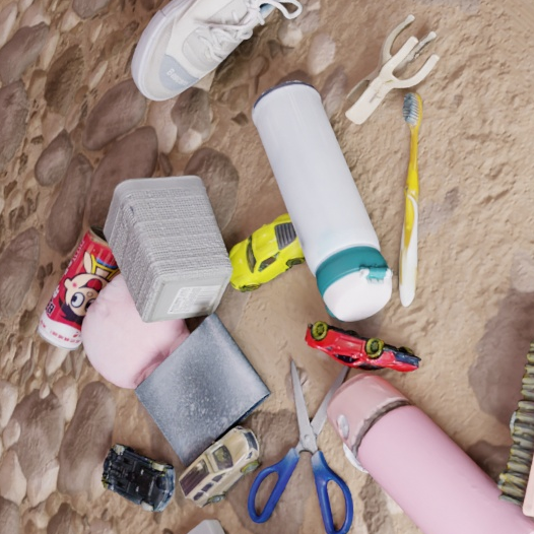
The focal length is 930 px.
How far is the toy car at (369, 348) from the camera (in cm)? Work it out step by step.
Edge pixels: (305, 334), (417, 368)
Physical size ≈ 9.8 cm
Size in pixels = √((417 − 305)² + (368 − 334)²) = 117 px
Depth = focal length × physical size / size in pixels = 930 × 9.8 / 117 = 77.9 cm
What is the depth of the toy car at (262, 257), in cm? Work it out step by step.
Edge pixels: (230, 282), (299, 241)
Physical size ≈ 7.6 cm
Size in pixels = √((299 − 230)² + (282 − 241)²) = 80 px
Depth = focal length × physical size / size in pixels = 930 × 7.6 / 80 = 88.3 cm
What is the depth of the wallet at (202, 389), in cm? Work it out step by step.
Edge pixels: (155, 425), (242, 352)
Physical size ≈ 10.8 cm
Size in pixels = √((242 − 155)² + (425 − 352)²) = 114 px
Depth = focal length × physical size / size in pixels = 930 × 10.8 / 114 = 88.1 cm
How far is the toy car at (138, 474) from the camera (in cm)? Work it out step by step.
Edge pixels: (103, 463), (174, 494)
Physical size ≈ 7.7 cm
Size in pixels = √((174 − 103)² + (494 − 463)²) = 77 px
Depth = focal length × physical size / size in pixels = 930 × 7.7 / 77 = 93.0 cm
